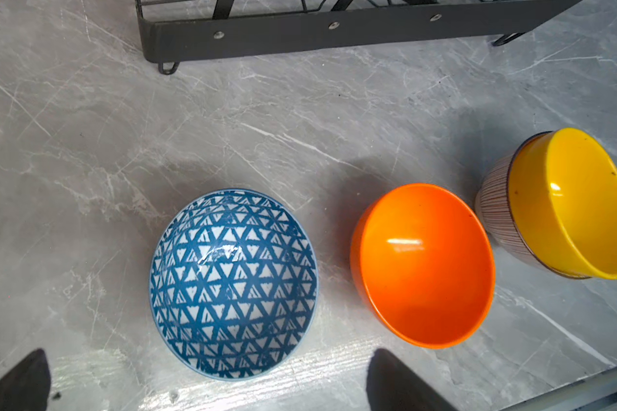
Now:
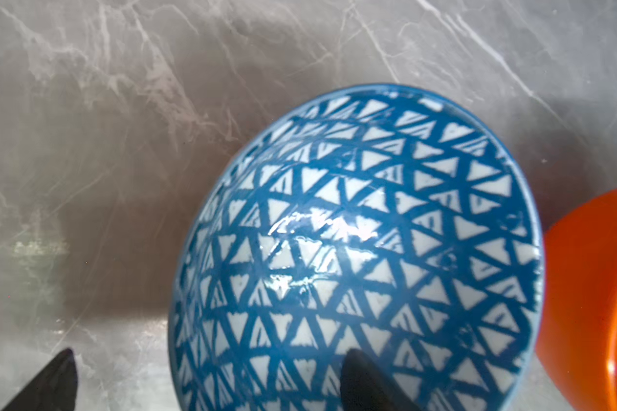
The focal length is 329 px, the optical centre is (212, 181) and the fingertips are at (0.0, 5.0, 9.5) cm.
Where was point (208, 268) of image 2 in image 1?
[171, 283]
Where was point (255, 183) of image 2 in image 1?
[188, 239]
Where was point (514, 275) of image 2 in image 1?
[305, 255]
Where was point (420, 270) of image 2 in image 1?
[280, 265]
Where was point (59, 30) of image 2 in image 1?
[90, 190]
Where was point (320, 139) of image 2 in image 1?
[211, 213]
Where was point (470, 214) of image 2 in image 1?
[283, 232]
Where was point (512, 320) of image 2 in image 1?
[309, 275]
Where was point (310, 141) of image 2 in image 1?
[206, 215]
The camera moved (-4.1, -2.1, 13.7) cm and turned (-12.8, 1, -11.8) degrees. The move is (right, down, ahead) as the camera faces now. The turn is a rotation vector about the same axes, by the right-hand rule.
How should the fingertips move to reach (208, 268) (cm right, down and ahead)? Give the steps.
Same point in image 1: (171, 283)
Lens distortion: small, but non-square pixels can throw off triangulation
Depth: about 11.1 cm
Right of the camera: about -0.2 cm
Down from the camera: about 2.8 cm
From the fingertips = (right, down, depth) - fingertips = (-0.2, 2.8, 11.1) - (0.0, 5.0, 9.5) = (-0.2, -2.2, 1.6) cm
If I closed now, would that point be between the fingertips? no
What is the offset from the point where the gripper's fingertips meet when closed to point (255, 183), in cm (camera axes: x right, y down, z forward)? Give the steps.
Same point in image 1: (188, 239)
Lens distortion: small
Without the rotation = (188, 239) rotated by (12.8, -1, 11.8) degrees = (179, 159)
Disparity in x = 179 - 255 = -76 px
Pixels from centre = 179 - 212 = -33 px
Depth = (focal length * move right - pixels from centre * move ahead) / disparity = (329 * (-4.1) - (-33) * 13.7) / (-76) = (-1348.9 - (-452.1)) / (-76) = -896.8 / (-76) = 11.8 cm
Right of the camera = (x - centre x) * depth / focal length = (255 - 212) * 11.8 / 329 = 1.5 cm
Down from the camera = (y - centre y) * depth / focal length = (183 - 181) * 11.8 / 329 = 0.1 cm
From the fingertips = (right, down, depth) - fingertips = (1.5, 0.1, 11.8) - (0.0, 5.0, 9.5) = (1.5, -4.9, 2.3) cm
If I closed now, would that point be between the fingertips? no
